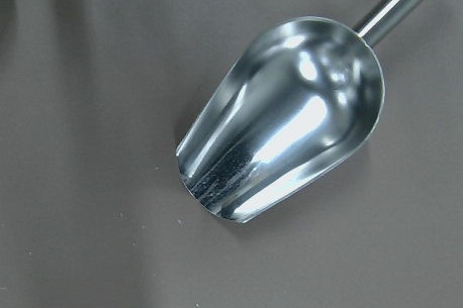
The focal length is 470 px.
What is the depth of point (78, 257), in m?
0.351
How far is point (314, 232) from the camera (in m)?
0.339
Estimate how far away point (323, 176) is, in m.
0.339
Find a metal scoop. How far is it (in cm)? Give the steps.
Position in the image: (281, 118)
Endpoints: (264, 33), (376, 122)
Size in pixels = √((376 - 264)² + (122 - 33)²) = 143 px
True size ≈ 9.2 cm
Depth = focal length · true size / size in pixels = 470 · 9.2 / 143 = 30.2 cm
